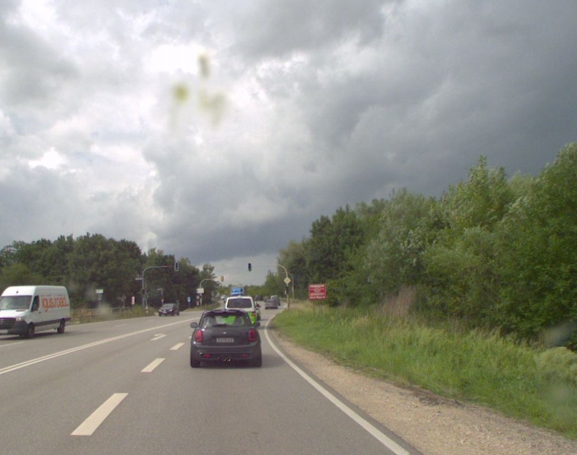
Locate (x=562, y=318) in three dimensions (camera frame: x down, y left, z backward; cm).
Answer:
(248, -697, -1542)

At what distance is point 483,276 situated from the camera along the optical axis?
19.7 metres

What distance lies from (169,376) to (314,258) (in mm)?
47700

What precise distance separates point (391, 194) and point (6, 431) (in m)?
31.4

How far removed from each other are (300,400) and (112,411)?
2921 mm

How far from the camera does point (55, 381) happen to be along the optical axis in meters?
9.87

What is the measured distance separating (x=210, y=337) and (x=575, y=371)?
6851 millimetres

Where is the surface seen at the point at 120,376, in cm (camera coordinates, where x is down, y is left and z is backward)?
(315, 365, -1075)

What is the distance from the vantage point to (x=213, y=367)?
12491 mm

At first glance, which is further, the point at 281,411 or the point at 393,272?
the point at 393,272

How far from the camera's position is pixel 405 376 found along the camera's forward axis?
11616 mm

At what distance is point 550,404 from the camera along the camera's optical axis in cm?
828

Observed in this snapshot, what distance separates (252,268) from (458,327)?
143 feet

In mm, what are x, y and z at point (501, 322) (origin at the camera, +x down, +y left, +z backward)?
(2914, -6112, -17089)

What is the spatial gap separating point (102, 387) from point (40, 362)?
5508mm

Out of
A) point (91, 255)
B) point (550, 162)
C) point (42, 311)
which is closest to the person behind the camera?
point (550, 162)

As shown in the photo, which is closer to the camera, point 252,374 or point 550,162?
point 252,374

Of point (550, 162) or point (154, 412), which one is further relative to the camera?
point (550, 162)

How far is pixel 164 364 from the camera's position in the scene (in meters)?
13.1

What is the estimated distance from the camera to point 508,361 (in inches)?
472

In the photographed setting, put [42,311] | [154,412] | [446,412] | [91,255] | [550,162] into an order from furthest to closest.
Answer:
[91,255]
[42,311]
[550,162]
[446,412]
[154,412]

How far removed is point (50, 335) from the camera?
25.7m

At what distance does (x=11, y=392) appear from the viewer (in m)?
8.55
